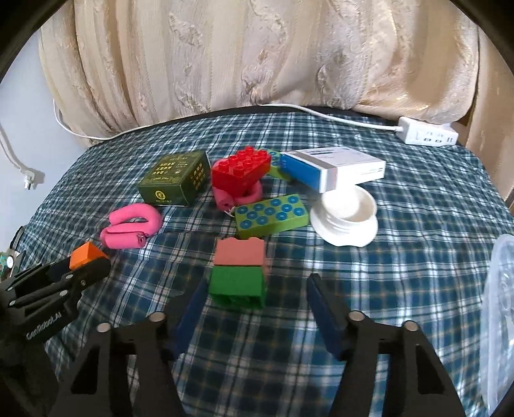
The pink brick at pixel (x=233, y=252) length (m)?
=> Approximately 0.033 metres
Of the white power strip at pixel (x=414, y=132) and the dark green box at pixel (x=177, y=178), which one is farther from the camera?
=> The white power strip
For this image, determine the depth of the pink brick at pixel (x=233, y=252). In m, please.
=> Approximately 0.125 metres
